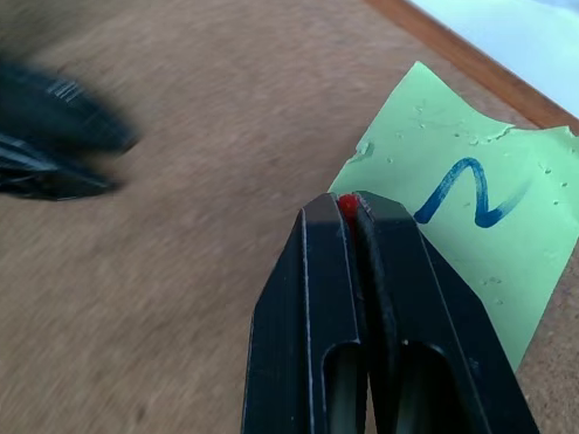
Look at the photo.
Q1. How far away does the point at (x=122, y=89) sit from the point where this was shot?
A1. 8.6 inches

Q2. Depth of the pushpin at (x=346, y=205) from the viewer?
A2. 3.5 inches

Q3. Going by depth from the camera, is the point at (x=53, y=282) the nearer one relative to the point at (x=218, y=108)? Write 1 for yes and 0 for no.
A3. 1

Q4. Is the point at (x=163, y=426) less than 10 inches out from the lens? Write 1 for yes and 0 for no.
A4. 1

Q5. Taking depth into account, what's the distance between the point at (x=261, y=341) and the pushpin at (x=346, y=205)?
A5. 1.4 inches

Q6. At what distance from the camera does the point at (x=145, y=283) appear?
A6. 6.8 inches

